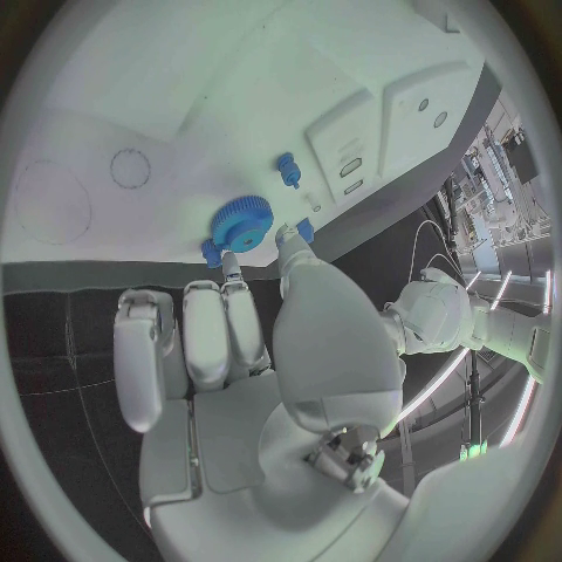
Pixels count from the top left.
The range from the camera to the spot at pixel 266,171 is 4.3 inches.
The camera sees the gear at 242,221 at a depth of 5.1 inches.
Of the spot at pixel 180,280 and the spot at pixel 141,249, the one farther from the camera is the spot at pixel 180,280.
The image puts the spot at pixel 302,151 at a depth of 4.0 inches.
